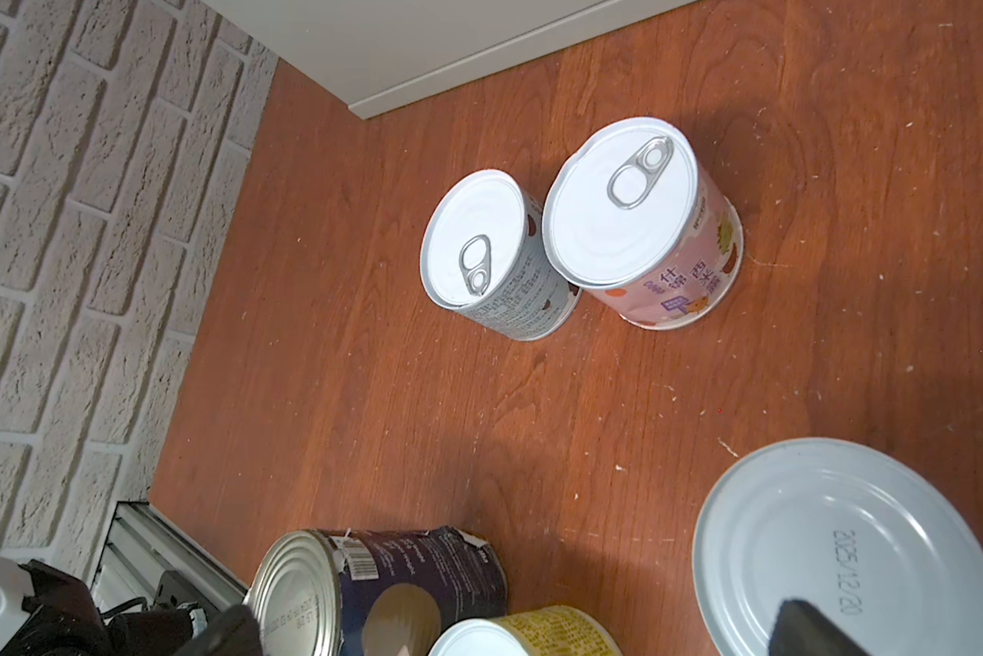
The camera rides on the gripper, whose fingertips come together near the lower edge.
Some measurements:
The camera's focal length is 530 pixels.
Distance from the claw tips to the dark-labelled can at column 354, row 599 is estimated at one hundred forty-six millimetres.
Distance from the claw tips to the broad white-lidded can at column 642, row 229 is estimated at one hundred sixty-four millimetres.
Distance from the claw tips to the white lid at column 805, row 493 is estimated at one hundred ten millimetres.
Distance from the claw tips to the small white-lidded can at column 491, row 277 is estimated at one hundred ninety-two millimetres.
